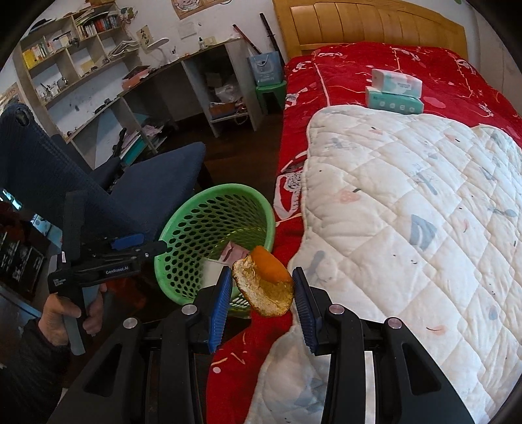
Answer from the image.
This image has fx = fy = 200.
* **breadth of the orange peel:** 1.1 inches.
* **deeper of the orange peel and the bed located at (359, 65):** The bed.
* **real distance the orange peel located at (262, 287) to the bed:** 42.2 inches.
